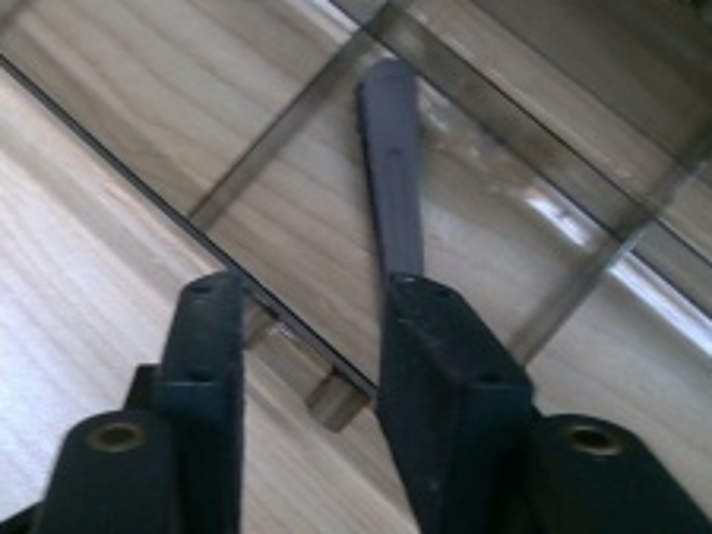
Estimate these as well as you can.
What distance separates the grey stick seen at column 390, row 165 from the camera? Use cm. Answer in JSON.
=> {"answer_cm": 16.1}
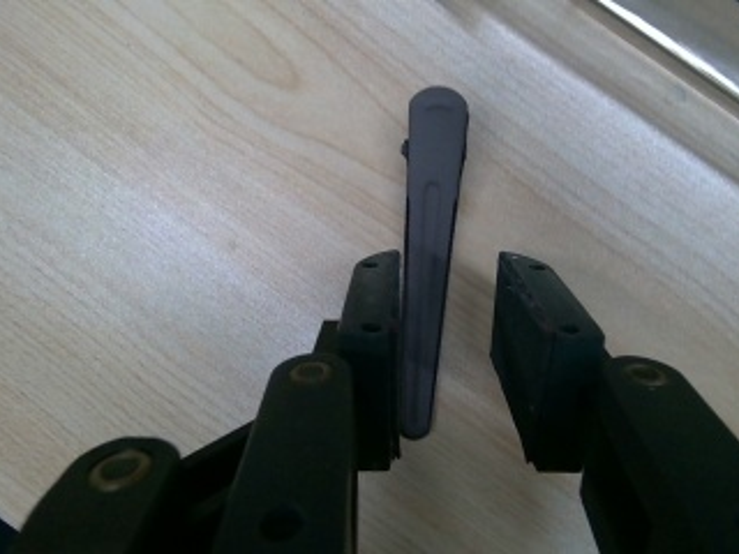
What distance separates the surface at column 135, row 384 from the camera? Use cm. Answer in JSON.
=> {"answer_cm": 13.0}
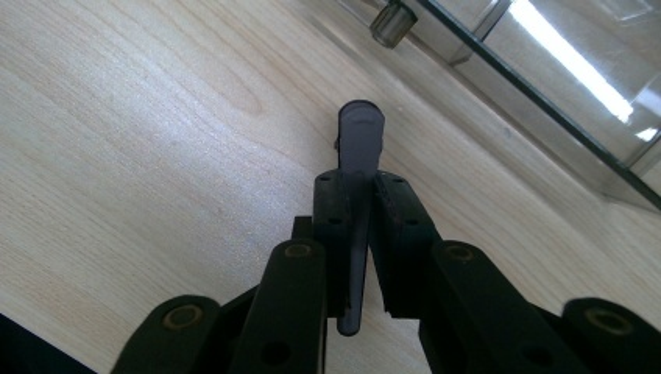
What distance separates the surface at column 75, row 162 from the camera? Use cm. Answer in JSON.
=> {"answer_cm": 12.7}
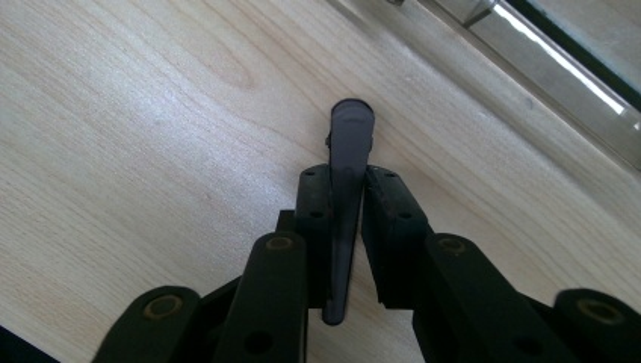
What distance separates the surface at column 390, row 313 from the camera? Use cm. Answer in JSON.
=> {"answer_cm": 11.9}
